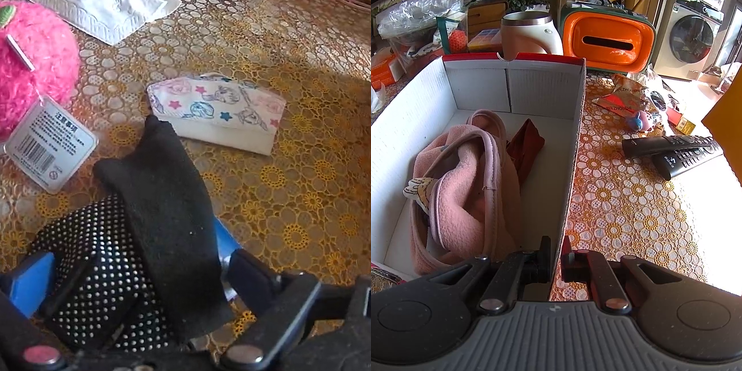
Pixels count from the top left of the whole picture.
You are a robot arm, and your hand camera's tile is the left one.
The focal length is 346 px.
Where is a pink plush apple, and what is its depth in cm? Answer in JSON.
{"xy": [3, 67], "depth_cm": 16.9}
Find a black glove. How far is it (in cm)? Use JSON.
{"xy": [165, 210], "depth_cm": 16.4}
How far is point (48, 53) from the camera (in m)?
0.184
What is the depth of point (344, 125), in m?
0.265
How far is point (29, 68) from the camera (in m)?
0.173
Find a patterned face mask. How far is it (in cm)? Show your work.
Position in the image: (217, 111)
Edges: (146, 94), (278, 124)
Apparent size = sqrt((278 - 146)^2 + (124 - 94)^2) = 135 px
Actual size ≈ 10.2 cm
Distance from the camera = focal length * actual size / apparent size = 346 * 10.2 / 135 = 26.1 cm
